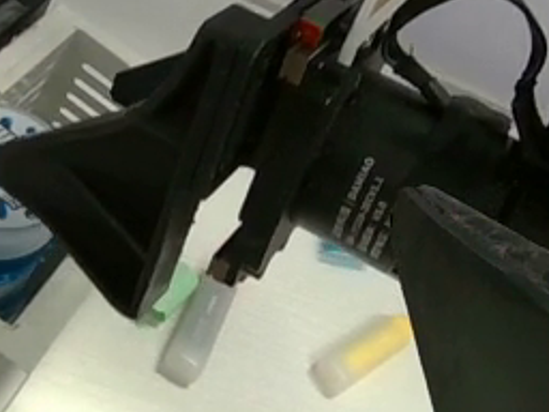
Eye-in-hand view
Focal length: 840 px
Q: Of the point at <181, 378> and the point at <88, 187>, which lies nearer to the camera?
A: the point at <88, 187>
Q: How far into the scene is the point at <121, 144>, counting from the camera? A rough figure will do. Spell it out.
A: twenty-five centimetres
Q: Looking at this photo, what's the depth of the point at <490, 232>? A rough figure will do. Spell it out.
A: twelve centimetres
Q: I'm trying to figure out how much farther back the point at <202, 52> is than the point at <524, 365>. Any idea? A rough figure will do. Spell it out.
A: eleven centimetres
